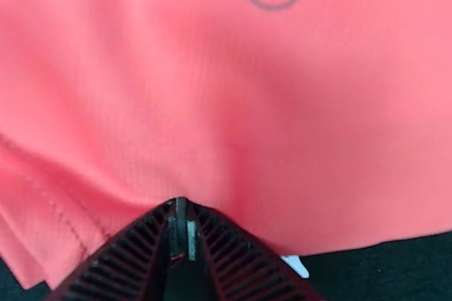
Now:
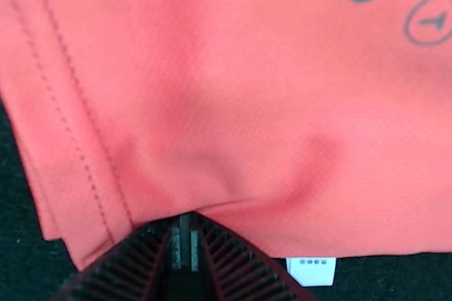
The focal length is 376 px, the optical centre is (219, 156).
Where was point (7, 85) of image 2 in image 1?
out of view
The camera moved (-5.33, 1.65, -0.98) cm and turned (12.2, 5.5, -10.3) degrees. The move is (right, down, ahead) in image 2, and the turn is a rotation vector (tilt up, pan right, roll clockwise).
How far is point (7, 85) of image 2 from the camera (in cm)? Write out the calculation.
In image 1: out of view, so can't triangulate
Depth by eye ≈ 9.8 cm
